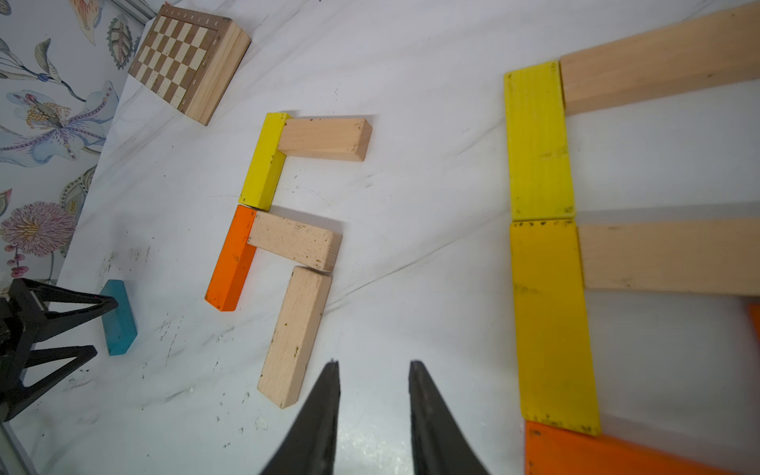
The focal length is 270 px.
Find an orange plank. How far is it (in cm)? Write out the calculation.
Pixel: (236, 256)
Edge pixels: (220, 254), (250, 264)
Size in pixels = sqrt((250 - 220)^2 + (264 - 254)^2) = 32 px
True size ≈ 3.1 cm
Distance from the camera = focal length * true size / size in pixels = 270 * 3.1 / 32 = 26.2 cm
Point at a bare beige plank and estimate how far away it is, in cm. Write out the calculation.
Pixel: (289, 353)
Edge pixels: (274, 332), (313, 343)
Size in pixels = sqrt((313 - 274)^2 + (343 - 332)^2) = 41 px
True size ≈ 3.2 cm
Distance from the camera = focal length * true size / size in pixels = 270 * 3.2 / 41 = 21.1 cm
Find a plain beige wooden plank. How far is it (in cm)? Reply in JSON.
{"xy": [621, 266], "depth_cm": 12.3}
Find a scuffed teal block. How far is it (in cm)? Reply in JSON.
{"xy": [120, 329], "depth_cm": 30.2}
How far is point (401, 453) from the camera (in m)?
0.16
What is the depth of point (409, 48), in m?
0.23
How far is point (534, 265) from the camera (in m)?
0.14
